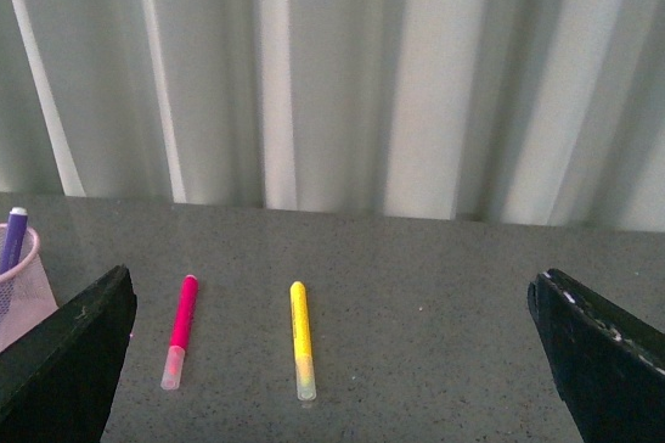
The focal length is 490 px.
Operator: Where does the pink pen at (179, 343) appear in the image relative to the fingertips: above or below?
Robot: Below
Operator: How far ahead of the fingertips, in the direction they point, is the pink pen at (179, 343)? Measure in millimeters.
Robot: ~231 mm
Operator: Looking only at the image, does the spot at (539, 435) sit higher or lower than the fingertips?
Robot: Lower
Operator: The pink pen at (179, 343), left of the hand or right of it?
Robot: Left
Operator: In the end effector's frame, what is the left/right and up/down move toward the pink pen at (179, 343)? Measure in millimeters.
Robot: Left by 107 mm, then down by 289 mm
